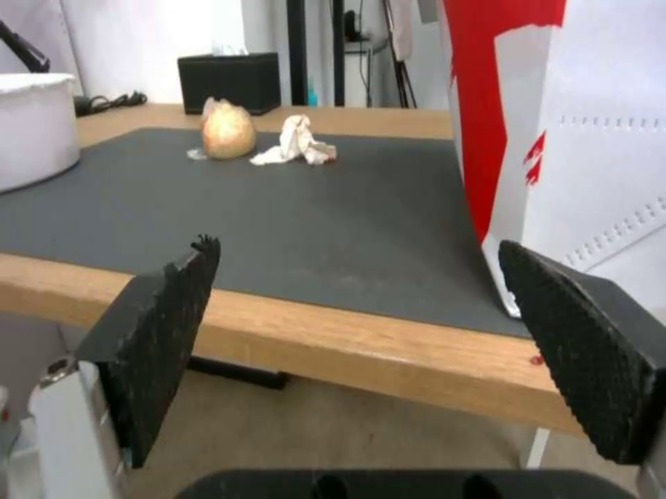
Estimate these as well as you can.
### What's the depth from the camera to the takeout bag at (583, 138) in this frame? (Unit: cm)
19.1 cm.

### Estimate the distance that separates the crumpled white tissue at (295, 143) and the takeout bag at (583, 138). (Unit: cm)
It's about 36.6 cm.

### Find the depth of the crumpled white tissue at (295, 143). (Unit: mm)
Estimated at 492 mm.

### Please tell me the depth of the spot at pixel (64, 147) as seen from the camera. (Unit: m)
Somewhere near 0.471 m.

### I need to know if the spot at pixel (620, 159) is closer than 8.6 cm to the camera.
Nope

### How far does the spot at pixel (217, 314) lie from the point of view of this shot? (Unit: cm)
I'd say 26.0 cm.

